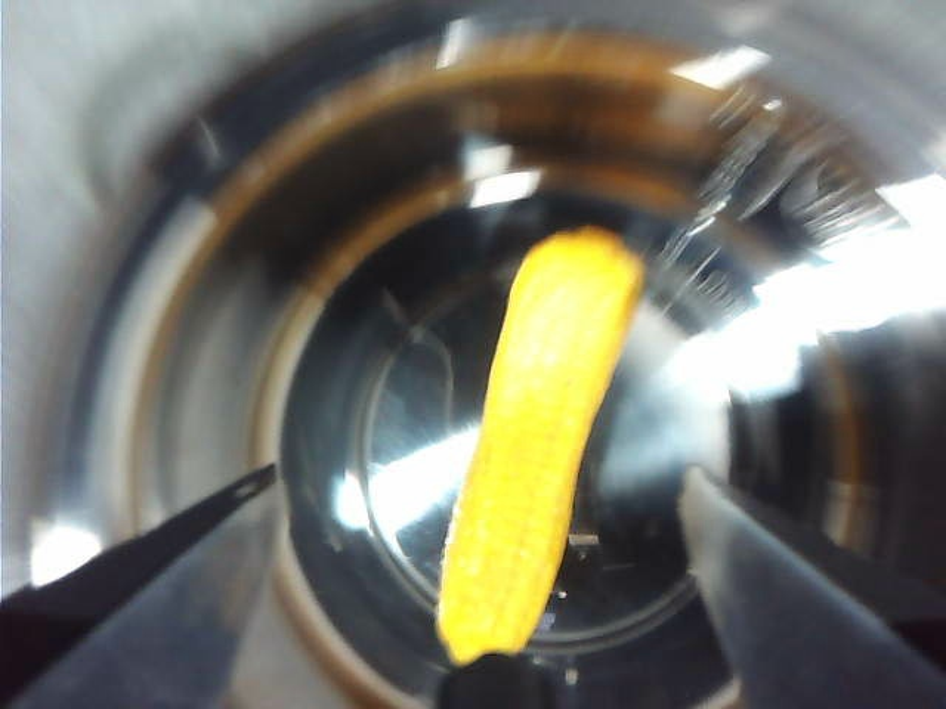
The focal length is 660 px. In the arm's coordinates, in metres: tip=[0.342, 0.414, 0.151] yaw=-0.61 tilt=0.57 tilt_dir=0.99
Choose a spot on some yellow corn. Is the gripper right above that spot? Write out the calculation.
Yellow corn: at (546, 445)
Going straight down, the gripper lands at: (486, 481)
Error right in the picture: about 0.016 m
Error up in the picture: about 0.009 m
Picture right, in the arm's axes = (cos(yaw), sin(yaw)) = (cos(-0.61), sin(-0.61)) = (0.820, -0.573)
Picture up, in the arm's axes = (-sin(yaw), cos(yaw)) = (0.573, 0.820)
Move = error right * picture right + error up * picture up = 0.016 * (0.820, -0.573) + 0.009 * (0.573, 0.820) = (0.018, -0.002) m
Goal = tip + move = (0.342, 0.414) + (0.018, -0.002) = (0.360, 0.412) m
Distance to move = sqrt(0.018^2 + (-0.002)^2) = 0.018 m
Lined up (within 0.02 m)? 0.018 < 0.02, so yes
